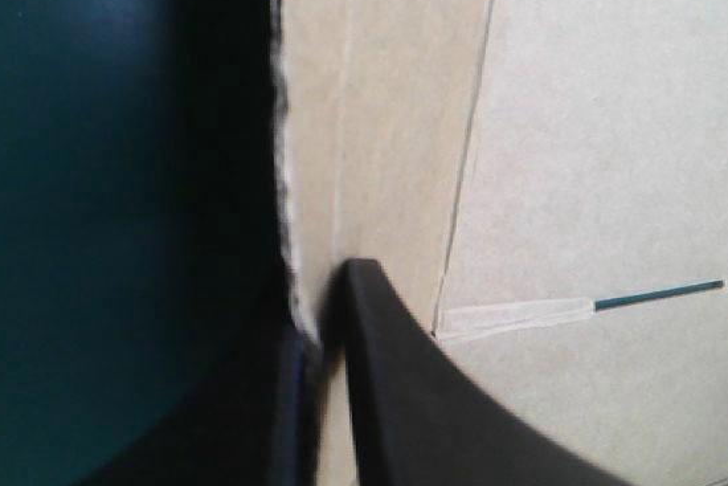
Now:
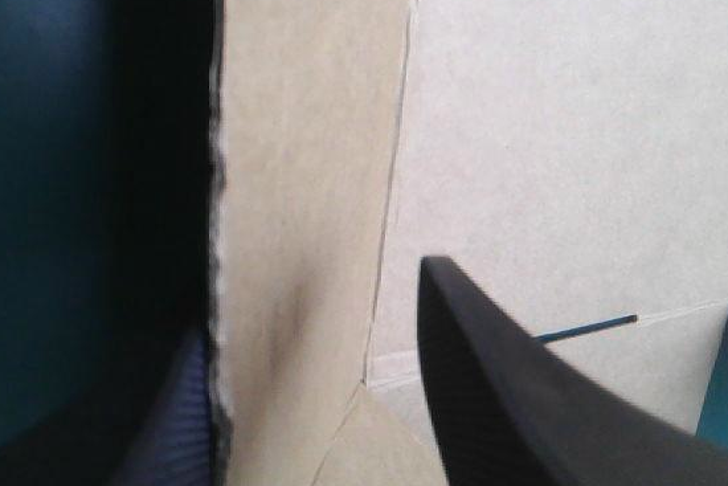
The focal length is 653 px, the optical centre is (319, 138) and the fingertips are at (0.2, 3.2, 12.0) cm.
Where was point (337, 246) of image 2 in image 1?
[404, 190]
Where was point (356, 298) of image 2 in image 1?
[426, 248]
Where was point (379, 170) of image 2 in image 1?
[455, 118]
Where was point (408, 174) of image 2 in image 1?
[488, 124]
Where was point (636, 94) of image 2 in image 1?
out of view
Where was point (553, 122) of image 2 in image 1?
[647, 74]
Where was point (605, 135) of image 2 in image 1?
[701, 90]
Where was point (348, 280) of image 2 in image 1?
[417, 227]
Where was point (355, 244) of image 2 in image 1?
[425, 191]
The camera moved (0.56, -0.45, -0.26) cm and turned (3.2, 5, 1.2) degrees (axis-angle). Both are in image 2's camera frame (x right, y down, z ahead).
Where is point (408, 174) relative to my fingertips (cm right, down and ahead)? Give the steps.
Match in image 1: (488, 124)
Lens distortion: small
Corrected for the turn = (488, 124) rotated by (-3.2, -5, -1.2) degrees = (428, 158)
Shift in x = 428 − 408 = 20 px
Pixels from centre = 428 − 319 = 109 px
Depth = (focal length × move right − pixels from centre × move ahead) / shift = (653 × 0.56 − 109 × (-0.26)) / 20 = (365.68 − (-28.34)) / 20 = 394.02 / 20 = 19.7 cm
Right of the camera = (x − centre x) × depth / focal length = (408 − 319) × 19.7 / 653 = 2.7 cm
Down from the camera = (y − centre y) × depth / focal length = (174 − 138) × 19.7 / 653 = 1.1 cm
Offset = (right, down, depth) − fingertips = (2.7, 1.1, 19.7) − (0.2, 3.2, 12.0) = (2.5, -2.1, 7.7) cm
Between the fingers? no
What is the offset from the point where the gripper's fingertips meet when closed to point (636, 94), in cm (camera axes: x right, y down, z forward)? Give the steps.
Match in image 1: out of view, so can't triangulate
Depth by eye ≈ 22.4 cm
Right of the camera = (x − centre x) × depth / focal length = (636 − 319) × 22.4 / 653 = 10.9 cm
Down from the camera = (y − centre y) × depth / focal length = (94 − 138) × 22.4 / 653 = -1.5 cm
Offset = (right, down, depth) − fingertips = (10.9, -1.5, 22.4) − (0.2, 3.2, 12.0) = (10.7, -4.7, 10.4) cm
Between the fingers? no
